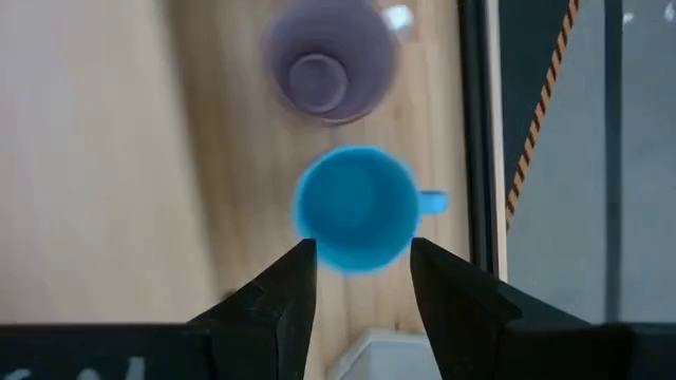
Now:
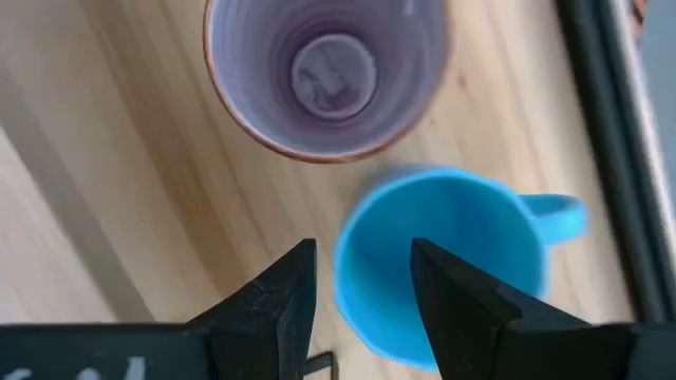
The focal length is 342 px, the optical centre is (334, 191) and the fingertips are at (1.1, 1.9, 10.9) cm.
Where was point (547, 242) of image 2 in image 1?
[425, 211]
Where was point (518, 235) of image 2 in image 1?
[407, 203]
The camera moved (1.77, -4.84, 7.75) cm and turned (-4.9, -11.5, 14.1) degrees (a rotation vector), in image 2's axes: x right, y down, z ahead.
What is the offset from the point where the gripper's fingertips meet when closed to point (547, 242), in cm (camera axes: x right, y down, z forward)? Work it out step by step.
Same point in image 1: (425, 211)
Lens distortion: small
Corrected for the turn = (425, 211) rotated by (4.9, 11.5, -14.1) degrees = (502, 149)
Parallax in y = 149 - 242 = -93 px
Pixels from centre = 149 - 191 = -42 px
Depth = (focal length · move down - pixels from centre · move ahead) / parallax = (342 · (-4.84) - (-42) · 7.75) / (-93) = (-1655.28 - (-325.5)) / (-93) = -1329.78 / (-93) = 14.3 cm
Right of the camera = (x - centre x) · depth / focal length = (547 - 334) · 14.3 / 342 = 8.9 cm
Down from the camera = (y - centre y) · depth / focal length = (242 - 191) · 14.3 / 342 = 2.1 cm
Offset = (right, down, depth) - fingertips = (8.9, 2.1, 14.3) - (1.1, 1.9, 10.9) = (7.8, 0.2, 3.4) cm
Between the fingers? no
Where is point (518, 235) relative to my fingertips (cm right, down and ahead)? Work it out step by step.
Same point in image 1: (407, 203)
Lens distortion: small
Corrected for the turn = (407, 203) rotated by (4.9, 11.5, -14.1) degrees = (480, 145)
Parallax in y = 145 - 235 = -90 px
Pixels from centre = 145 - 191 = -46 px
Depth = (focal length · move down - pixels from centre · move ahead) / parallax = (342 · (-4.84) - (-46) · 7.75) / (-90) = (-1655.28 - (-356.5)) / (-90) = -1298.78 / (-90) = 14.4 cm
Right of the camera = (x - centre x) · depth / focal length = (518 - 334) · 14.4 / 342 = 7.7 cm
Down from the camera = (y - centre y) · depth / focal length = (235 - 191) · 14.4 / 342 = 1.9 cm
Offset = (right, down, depth) - fingertips = (7.7, 1.9, 14.4) - (1.1, 1.9, 10.9) = (6.6, 0.0, 3.5) cm
Between the fingers? no
